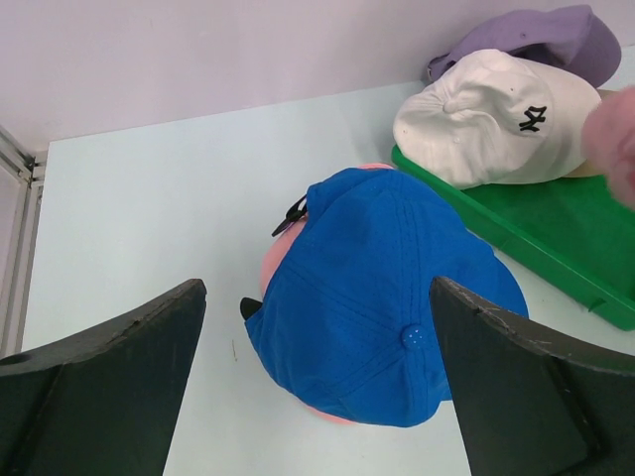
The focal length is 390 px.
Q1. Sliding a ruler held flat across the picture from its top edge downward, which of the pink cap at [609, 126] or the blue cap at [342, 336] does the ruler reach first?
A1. The pink cap

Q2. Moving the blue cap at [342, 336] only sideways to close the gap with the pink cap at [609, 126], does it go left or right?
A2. Right

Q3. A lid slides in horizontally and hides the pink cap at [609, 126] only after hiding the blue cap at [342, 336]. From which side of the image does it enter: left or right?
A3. Left

